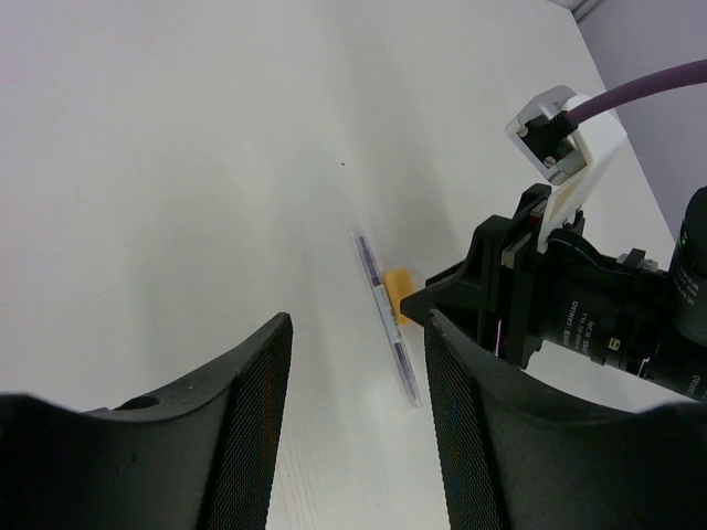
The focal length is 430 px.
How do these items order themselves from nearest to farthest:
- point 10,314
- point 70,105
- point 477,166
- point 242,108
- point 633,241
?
1. point 10,314
2. point 70,105
3. point 242,108
4. point 477,166
5. point 633,241

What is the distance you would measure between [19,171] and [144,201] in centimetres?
7.0

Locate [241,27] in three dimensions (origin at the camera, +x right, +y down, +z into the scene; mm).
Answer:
(-106, -216, 386)

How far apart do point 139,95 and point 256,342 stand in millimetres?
285

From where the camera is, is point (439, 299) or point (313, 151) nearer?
point (439, 299)

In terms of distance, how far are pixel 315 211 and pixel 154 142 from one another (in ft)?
0.421

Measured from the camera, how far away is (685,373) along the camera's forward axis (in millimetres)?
194

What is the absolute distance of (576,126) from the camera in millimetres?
192

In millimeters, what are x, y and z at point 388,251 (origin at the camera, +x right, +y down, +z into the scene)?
(25, -14, 378)

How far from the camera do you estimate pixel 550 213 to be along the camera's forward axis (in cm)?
21.3

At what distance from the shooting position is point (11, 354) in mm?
229

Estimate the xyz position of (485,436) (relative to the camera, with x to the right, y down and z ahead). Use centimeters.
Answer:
(2.2, 2.9, 7.4)

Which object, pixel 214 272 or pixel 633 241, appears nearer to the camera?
pixel 214 272

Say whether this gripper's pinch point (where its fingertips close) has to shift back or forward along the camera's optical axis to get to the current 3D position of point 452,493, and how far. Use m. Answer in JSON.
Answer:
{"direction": "back", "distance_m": 0.049}

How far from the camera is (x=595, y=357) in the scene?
0.223m

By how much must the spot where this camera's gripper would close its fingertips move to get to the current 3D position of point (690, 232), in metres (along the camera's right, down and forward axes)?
(0.117, -0.031, 0.000)

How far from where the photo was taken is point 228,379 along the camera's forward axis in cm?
8.7

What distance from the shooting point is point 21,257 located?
24.6 cm

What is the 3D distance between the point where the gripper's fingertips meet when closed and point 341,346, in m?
0.181

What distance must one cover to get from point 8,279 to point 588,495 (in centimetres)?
29.5

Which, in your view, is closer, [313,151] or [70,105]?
[70,105]

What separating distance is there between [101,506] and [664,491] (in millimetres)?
56

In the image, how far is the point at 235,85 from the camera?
360 millimetres

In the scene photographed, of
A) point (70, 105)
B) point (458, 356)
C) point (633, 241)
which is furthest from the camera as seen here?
point (633, 241)

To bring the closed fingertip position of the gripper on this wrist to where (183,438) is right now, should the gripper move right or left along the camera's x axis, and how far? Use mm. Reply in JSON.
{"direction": "left", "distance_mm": 23}

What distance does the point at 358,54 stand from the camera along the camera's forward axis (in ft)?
1.475

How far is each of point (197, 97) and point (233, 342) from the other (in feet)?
0.642
